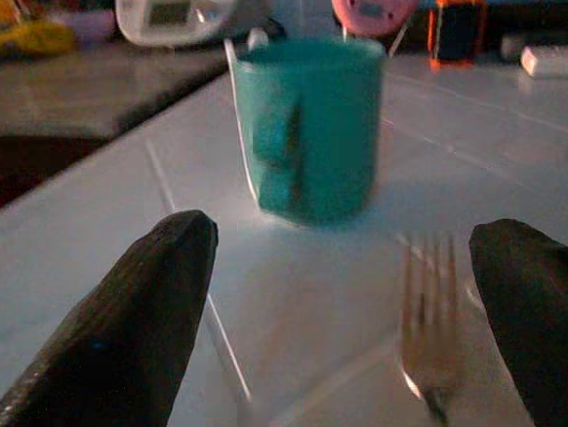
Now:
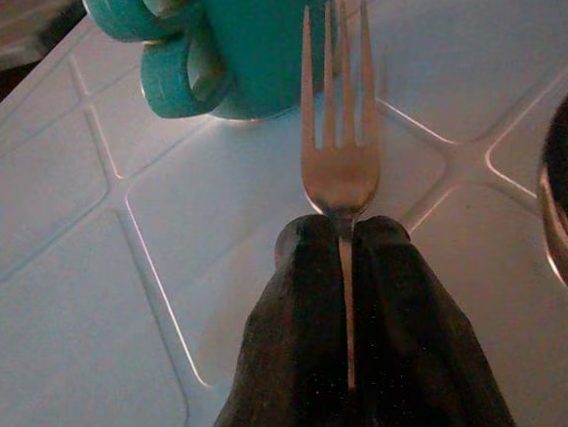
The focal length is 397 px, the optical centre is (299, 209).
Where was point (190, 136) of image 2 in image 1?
[252, 227]
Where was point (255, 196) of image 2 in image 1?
[303, 278]
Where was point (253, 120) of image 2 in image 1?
[303, 227]
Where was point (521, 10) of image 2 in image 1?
[494, 198]
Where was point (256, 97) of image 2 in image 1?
[313, 211]
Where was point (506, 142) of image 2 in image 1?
hidden
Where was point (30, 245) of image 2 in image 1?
hidden
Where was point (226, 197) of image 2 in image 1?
[281, 275]
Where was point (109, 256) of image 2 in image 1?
hidden
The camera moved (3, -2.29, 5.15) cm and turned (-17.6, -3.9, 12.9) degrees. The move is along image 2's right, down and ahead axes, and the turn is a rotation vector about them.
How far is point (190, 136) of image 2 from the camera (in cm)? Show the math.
In image 1: (252, 227)
Lens distortion: small
Corrected for the turn = (252, 227) rotated by (17.6, 3.9, -12.9) degrees = (270, 111)
Shift in x = 270 - 190 = 80 px
Pixels from centre = 270 - 299 = -29 px
Depth = (focal length * move right - pixels from centre * move ahead) / shift = (397 * 3 - (-29) * 5.15) / 80 = (1191 - (-149.35)) / 80 = 1340.35 / 80 = 16.8 cm
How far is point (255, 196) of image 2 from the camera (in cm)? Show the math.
In image 1: (303, 278)
Lens distortion: small
Corrected for the turn = (303, 278) rotated by (17.6, 3.9, -12.9) degrees = (332, 150)
Shift in x = 332 - 255 = 77 px
Pixels from centre = 332 - 299 = 33 px
Depth = (focal length * move right - pixels from centre * move ahead) / shift = (397 * 3 - 33 * 5.15) / 77 = (1191 - 169.95) / 77 = 1021.05 / 77 = 13.3 cm
